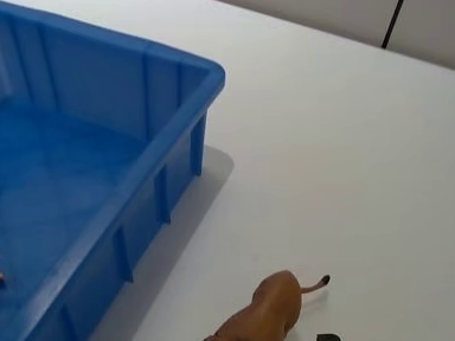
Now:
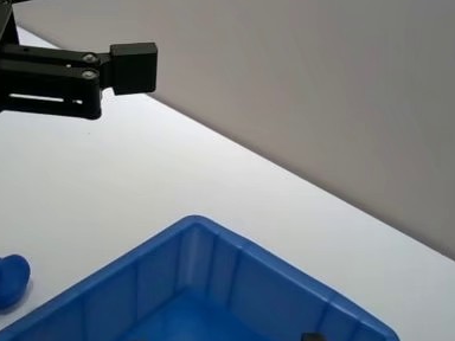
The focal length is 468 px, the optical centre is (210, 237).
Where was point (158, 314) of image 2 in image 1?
out of view
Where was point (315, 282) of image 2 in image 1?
[129, 36]
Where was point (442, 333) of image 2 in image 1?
[295, 89]
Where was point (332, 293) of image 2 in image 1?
[148, 42]
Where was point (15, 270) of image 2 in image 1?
out of view
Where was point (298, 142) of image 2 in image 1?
out of view
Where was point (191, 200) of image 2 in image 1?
hidden
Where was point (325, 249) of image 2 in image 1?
[166, 39]
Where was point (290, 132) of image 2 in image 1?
out of view
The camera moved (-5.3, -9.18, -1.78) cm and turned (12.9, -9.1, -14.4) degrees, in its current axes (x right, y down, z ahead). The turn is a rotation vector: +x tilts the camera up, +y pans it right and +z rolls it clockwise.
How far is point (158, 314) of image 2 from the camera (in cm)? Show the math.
In image 1: out of view, so can't triangulate
Depth by eye ≈ 37.6 cm
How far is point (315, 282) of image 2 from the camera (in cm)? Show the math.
In image 1: (129, 36)
Lens distortion: small
Corrected for the turn = (129, 36) rotated by (-12.9, 9.1, 14.4) degrees = (242, 148)
Parallax in y = 148 - 282 = -134 px
Pixels from centre = 148 - 237 = -89 px
Depth = (focal length · move down - pixels from centre · move ahead) / parallax = (468 · (-9.18) - (-89) · (-1.78)) / (-134) = (-4296.24 - 158.42) / (-134) = -4454.66 / (-134) = 33.2 cm
